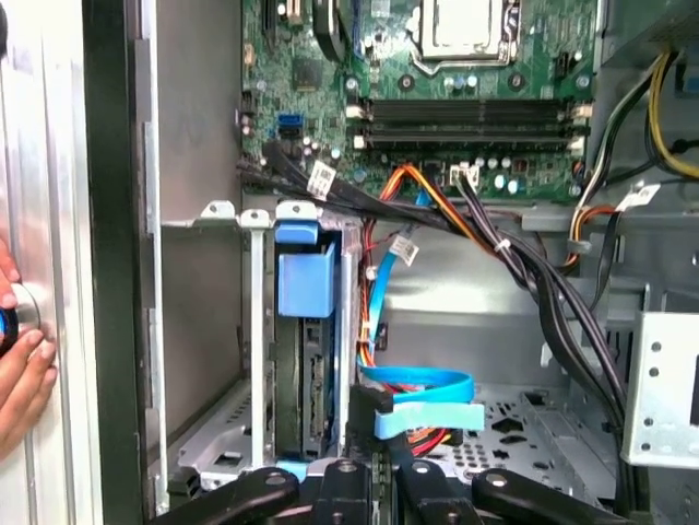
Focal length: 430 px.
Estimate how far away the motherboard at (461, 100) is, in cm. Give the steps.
True span ≈ 23.9 cm
Edges: (243, 100), (591, 100)
Span in pixels = 591 - 243 = 348 px
Distance = focal length * true span / span in pixels = 430 * 23.9 / 348 = 29.5 cm
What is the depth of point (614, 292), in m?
0.30
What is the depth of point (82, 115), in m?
0.35
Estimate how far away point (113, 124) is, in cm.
16.7
